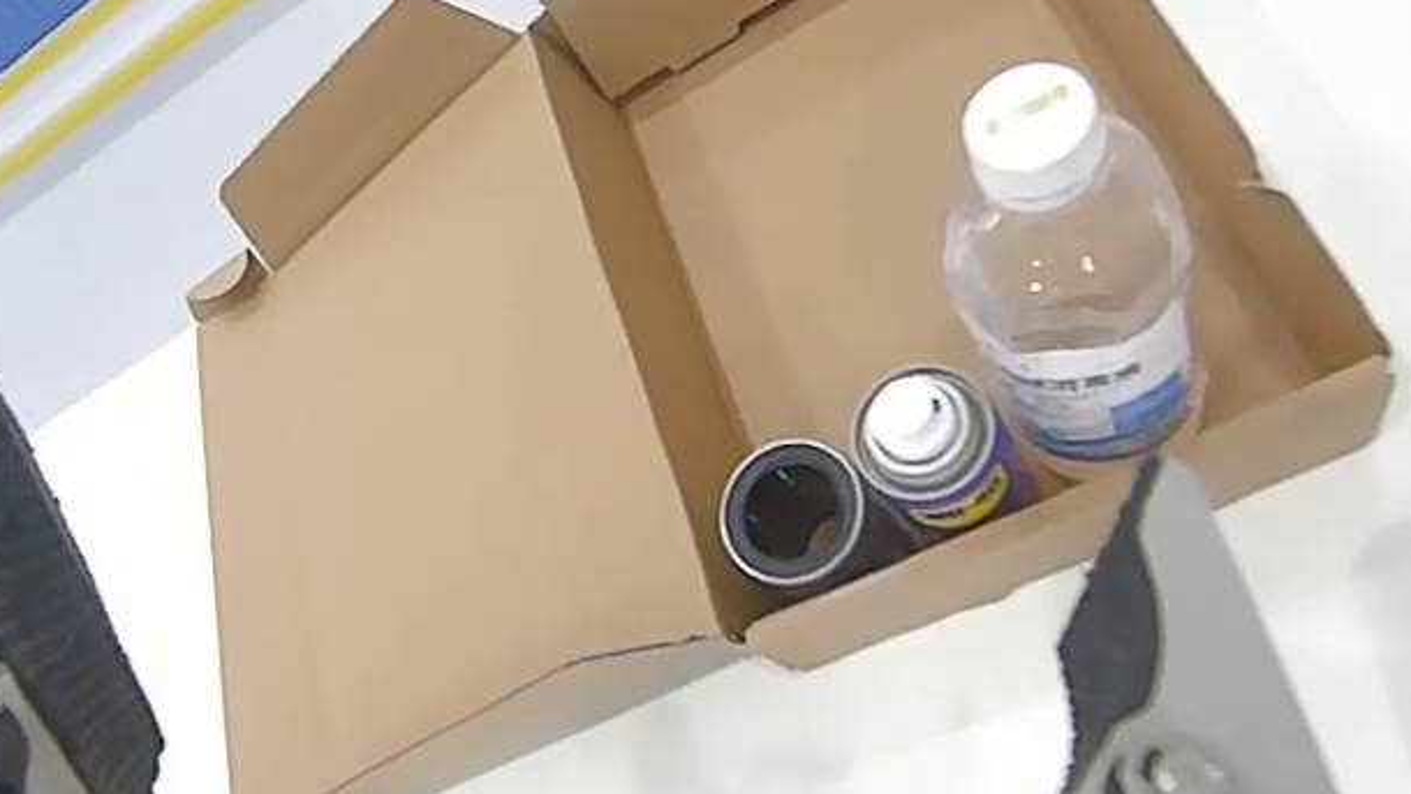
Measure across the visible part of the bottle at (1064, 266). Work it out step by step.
Real size: about 6.0 cm
Edge pixels: (954, 304), (1186, 226)
Size in pixels = sqrt((1186 - 954)^2 + (304 - 226)^2) = 245 px
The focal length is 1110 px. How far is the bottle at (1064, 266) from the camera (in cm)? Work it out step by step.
Depth = focal length * real size / size in pixels = 1110 * 6.0 / 245 = 27.2 cm
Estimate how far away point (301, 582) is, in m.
0.526
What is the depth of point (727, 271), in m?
0.501
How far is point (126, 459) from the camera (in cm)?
66.5
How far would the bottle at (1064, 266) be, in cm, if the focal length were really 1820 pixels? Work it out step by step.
Depth = focal length * real size / size in pixels = 1820 * 6.0 / 245 = 44.6 cm
